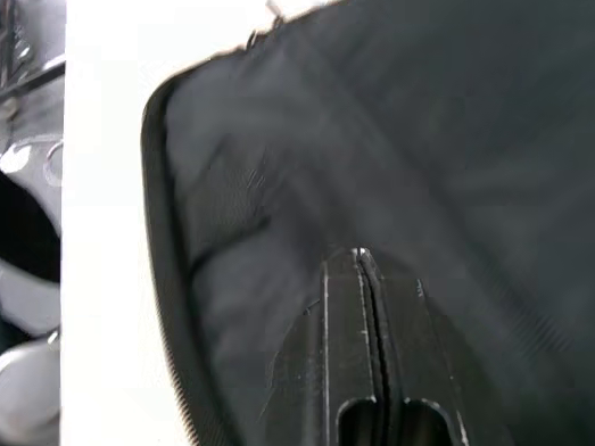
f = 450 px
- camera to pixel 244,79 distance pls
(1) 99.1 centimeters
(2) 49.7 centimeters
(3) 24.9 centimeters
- 3
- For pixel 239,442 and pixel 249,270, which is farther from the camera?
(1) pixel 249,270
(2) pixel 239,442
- 1
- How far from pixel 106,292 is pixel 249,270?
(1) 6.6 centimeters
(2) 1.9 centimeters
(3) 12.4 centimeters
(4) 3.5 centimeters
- 1
